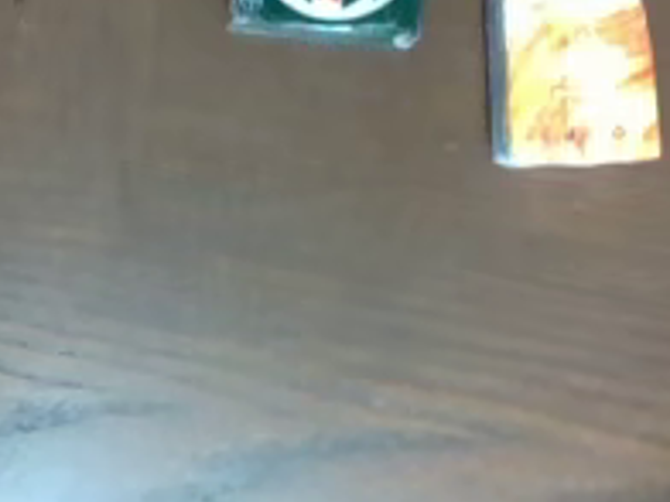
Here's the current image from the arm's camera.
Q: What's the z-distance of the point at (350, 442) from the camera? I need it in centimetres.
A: Roughly 38.5 cm.
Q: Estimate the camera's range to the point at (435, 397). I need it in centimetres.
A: Roughly 38.7 cm.
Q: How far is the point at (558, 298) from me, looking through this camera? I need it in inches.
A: Roughly 15.4 in.
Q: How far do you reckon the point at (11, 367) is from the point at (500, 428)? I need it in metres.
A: Roughly 0.166 m.
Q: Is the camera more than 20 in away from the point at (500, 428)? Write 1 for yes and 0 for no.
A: 0
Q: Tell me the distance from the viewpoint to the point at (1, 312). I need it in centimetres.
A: Roughly 36.9 cm.
